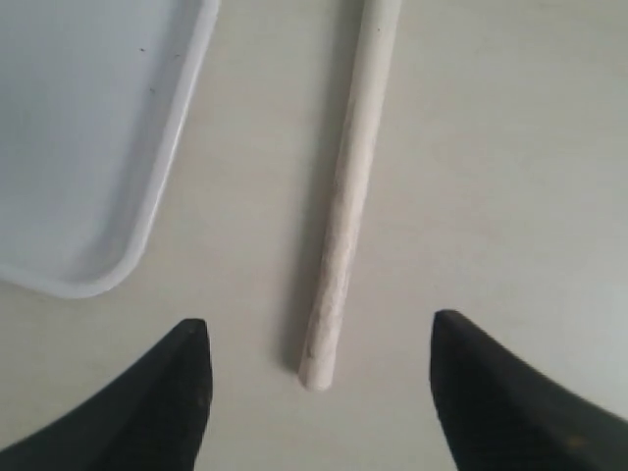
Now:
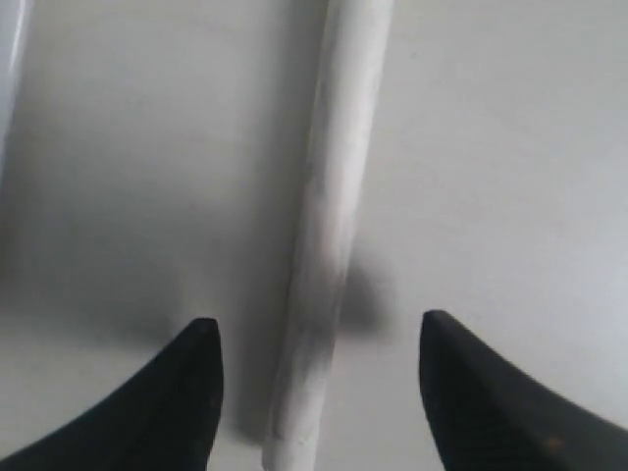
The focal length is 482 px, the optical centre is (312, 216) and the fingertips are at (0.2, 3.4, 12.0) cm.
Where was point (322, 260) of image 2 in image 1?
[339, 245]
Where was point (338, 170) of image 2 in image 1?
[351, 189]
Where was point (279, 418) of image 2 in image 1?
[310, 343]
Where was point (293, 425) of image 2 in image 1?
[319, 348]
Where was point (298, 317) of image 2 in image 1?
[324, 280]
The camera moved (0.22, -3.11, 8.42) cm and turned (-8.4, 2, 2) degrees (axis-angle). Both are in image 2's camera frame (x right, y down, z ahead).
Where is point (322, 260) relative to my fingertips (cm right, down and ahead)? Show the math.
Same point in image 1: (339, 245)
Lens distortion: small
Corrected for the turn = (339, 245) rotated by (8.4, -2, -2) degrees = (322, 174)
Disparity in y = 174 − 260 = -86 px
Pixels from centre = 174 − 216 = -42 px
Depth = (focal length × move down − pixels from centre × move ahead) ÷ disparity = (482 × (-3.11) − (-42) × 8.42) ÷ (-86) = (-1499.02 − (-353.64)) ÷ (-86) = -1145.38 ÷ (-86) = 13.3 cm
Right of the camera = (x − centre x) × depth ÷ focal length = (322 − 312) × 13.3 ÷ 482 = 0.3 cm
Down from the camera = (y − centre y) × depth ÷ focal length = (260 − 216) × 13.3 ÷ 482 = 1.2 cm
From the fingertips = (right, down, depth) − fingertips = (0.3, 1.2, 13.3) − (0.2, 3.4, 12.0) = (0.1, -2.2, 1.3) cm
Is that point where the fingertips would close? no
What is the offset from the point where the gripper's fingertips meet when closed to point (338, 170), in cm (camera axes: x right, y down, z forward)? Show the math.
Same point in image 1: (351, 189)
Lens distortion: small
Corrected for the turn = (351, 189) rotated by (8.4, -2, -2) degrees = (332, 116)
Disparity in y = 116 − 170 = -54 px
Pixels from centre = 116 − 216 = -100 px
Depth = (focal length × move down − pixels from centre × move ahead) ÷ disparity = (482 × (-3.11) − (-100) × 8.42) ÷ (-54) = (-1499.02 − (-842)) ÷ (-54) = -657.02 ÷ (-54) = 12.2 cm
Right of the camera = (x − centre x) × depth ÷ focal length = (338 − 312) × 12.2 ÷ 482 = 0.7 cm
Down from the camera = (y − centre y) × depth ÷ focal length = (170 − 216) × 12.2 ÷ 482 = -1.2 cm
From the fingertips = (right, down, depth) − fingertips = (0.7, -1.2, 12.2) − (0.2, 3.4, 12.0) = (0.5, -4.6, 0.2) cm
Is that point where the fingertips would close? no
